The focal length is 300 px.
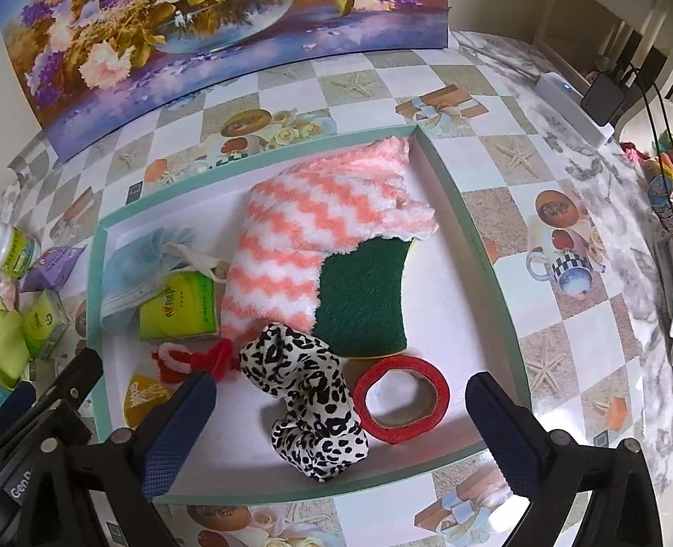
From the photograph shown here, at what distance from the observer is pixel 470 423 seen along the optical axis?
0.163 meters

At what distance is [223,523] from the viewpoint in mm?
148

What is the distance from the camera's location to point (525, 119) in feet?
0.828

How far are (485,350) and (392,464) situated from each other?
95mm

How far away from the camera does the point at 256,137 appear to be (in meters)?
0.255

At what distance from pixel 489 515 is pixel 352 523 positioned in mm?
98

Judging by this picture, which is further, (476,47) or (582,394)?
(476,47)

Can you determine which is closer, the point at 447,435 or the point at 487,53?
the point at 447,435

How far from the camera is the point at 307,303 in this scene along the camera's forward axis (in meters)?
0.158

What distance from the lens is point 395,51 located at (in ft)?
0.975

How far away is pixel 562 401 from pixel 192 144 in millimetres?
403

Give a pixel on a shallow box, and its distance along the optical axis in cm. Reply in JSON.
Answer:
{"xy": [474, 242], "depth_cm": 18.1}

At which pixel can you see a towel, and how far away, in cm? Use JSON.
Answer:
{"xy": [313, 228], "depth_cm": 14.8}

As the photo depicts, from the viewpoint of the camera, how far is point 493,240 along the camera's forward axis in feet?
0.679

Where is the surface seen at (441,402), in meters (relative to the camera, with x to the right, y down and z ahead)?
(0.061, 0.075, 0.156)

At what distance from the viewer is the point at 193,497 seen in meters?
0.140

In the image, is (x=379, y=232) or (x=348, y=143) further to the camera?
(x=348, y=143)

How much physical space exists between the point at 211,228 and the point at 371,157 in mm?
136

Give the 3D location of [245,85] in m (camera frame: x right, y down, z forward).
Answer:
(-0.106, -0.221, 0.290)
